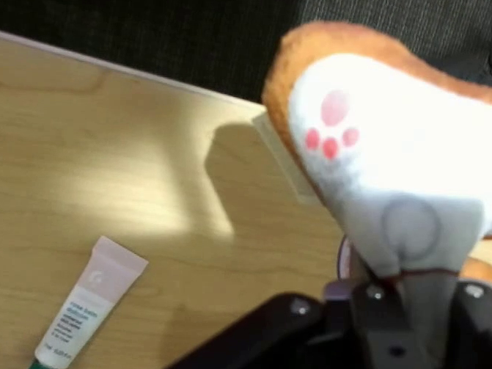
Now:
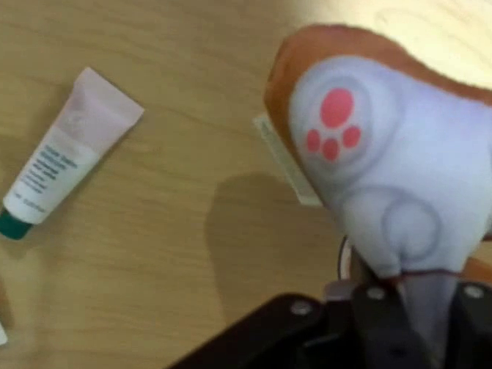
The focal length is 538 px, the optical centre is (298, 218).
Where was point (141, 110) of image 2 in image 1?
[145, 262]
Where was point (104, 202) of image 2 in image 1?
[117, 342]
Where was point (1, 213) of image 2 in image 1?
[32, 364]
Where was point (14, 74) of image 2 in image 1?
[43, 249]
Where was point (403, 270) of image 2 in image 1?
moved
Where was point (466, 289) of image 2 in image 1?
on the gripper
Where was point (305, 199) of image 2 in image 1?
hidden
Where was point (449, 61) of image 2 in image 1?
hidden
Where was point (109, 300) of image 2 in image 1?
out of view
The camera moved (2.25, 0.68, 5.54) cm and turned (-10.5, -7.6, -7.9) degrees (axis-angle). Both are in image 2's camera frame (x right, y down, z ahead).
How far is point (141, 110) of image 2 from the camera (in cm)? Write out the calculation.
In image 1: (145, 262)
Lens distortion: small
With the camera's turn undone = (145, 262) rotated by (10.5, 7.6, 7.9) degrees = (221, 147)
Parallax in x = 221 - 141 = 80 px
Pixels from centre = 221 - 298 = -77 px
Depth = (focal length * move right - pixels from centre * move ahead) / parallax = (538 * 2.25 - (-77) * 5.54) / 80 = (1210.5 - (-426.58)) / 80 = 1637.08 / 80 = 20.5 cm
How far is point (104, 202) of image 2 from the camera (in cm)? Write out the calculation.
In image 1: (117, 342)
Lens distortion: small
With the camera's turn undone = (117, 342) rotated by (10.5, 7.6, 7.9) degrees = (189, 219)
Parallax in x = 189 - 104 = 85 px
Pixels from centre = 189 - 298 = -109 px
Depth = (focal length * move right - pixels from centre * move ahead) / parallax = (538 * 2.25 - (-109) * 5.54) / 85 = (1210.5 - (-603.86)) / 85 = 1814.36 / 85 = 21.3 cm
